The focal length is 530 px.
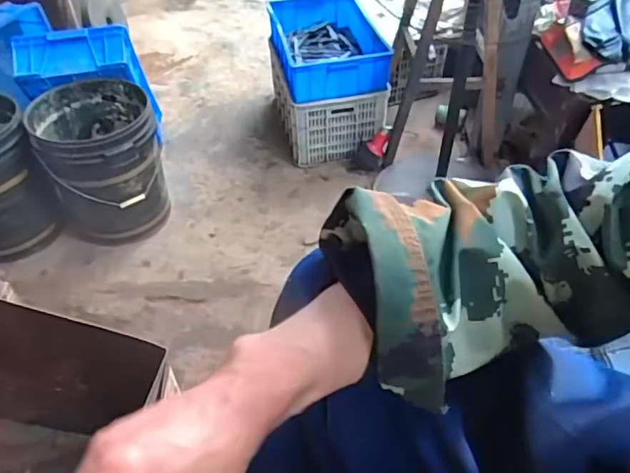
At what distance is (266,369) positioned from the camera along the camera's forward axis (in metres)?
0.313

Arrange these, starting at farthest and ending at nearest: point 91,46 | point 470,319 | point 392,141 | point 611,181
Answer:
point 392,141
point 91,46
point 470,319
point 611,181

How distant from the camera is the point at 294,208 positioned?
1910 mm

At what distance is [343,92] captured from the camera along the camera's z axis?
1.877 m

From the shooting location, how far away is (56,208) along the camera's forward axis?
168.2 centimetres

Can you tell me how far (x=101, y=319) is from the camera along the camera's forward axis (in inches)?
62.09

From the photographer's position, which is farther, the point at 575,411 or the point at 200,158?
the point at 200,158

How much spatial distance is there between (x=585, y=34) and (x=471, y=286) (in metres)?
1.470

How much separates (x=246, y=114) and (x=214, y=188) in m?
0.513

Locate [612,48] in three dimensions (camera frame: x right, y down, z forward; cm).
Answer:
(81.1, -51.1, 143.8)

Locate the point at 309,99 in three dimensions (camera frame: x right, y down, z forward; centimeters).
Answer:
(-1.9, -48.3, 186.1)

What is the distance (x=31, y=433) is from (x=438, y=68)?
7.144ft

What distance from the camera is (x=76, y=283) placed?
1651mm

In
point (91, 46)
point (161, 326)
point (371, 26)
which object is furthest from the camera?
point (371, 26)

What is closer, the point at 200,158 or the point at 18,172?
the point at 18,172

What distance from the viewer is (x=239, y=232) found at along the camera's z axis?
6.008ft

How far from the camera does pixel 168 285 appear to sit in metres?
1.640

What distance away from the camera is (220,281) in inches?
65.06

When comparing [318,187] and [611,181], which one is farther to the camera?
[318,187]

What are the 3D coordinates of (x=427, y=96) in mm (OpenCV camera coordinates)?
(474, -592, 2224)

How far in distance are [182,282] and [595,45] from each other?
1367 millimetres

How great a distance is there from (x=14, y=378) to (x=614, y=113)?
1.643 metres

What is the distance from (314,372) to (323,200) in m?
1.643
